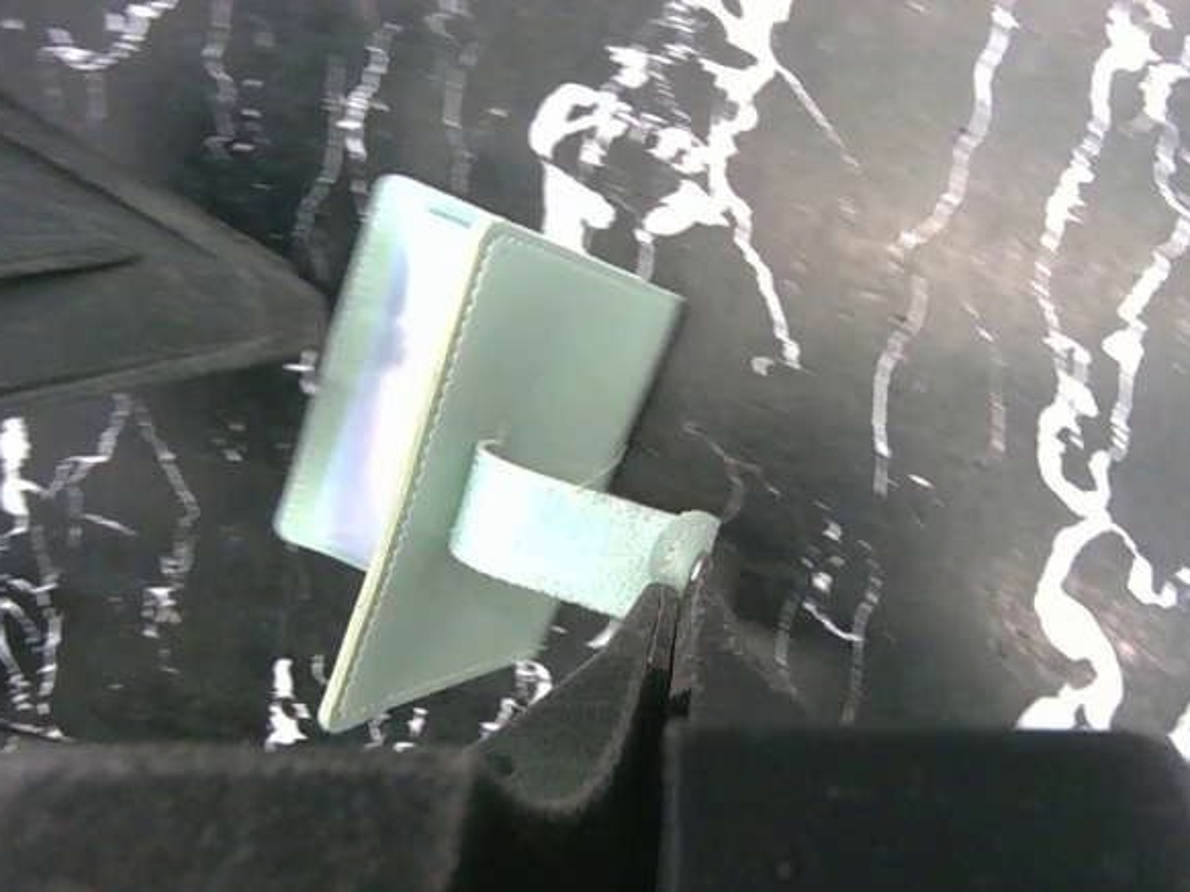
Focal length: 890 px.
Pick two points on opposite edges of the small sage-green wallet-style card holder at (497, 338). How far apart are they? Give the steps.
Physical size ≈ 12.0 cm
Edges: (441, 194), (519, 658)
Size in the image = √((519 − 441)² + (658 − 194)²) = 471 px
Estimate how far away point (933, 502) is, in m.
0.226
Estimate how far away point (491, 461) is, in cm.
15.9
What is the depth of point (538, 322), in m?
0.169
